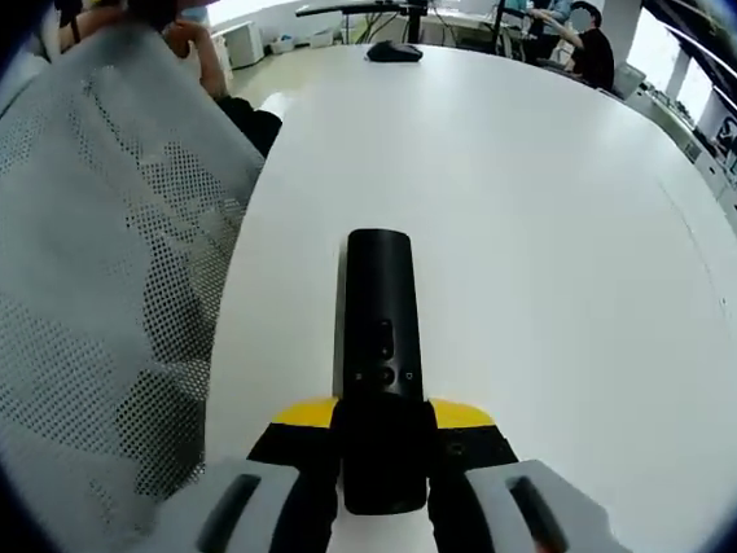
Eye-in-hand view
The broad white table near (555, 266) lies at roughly 16.2 cm from the camera.
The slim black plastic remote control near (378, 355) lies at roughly 12.1 cm from the camera.
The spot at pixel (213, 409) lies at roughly 12.5 cm from the camera.
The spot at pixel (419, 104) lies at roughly 28.2 cm from the camera.
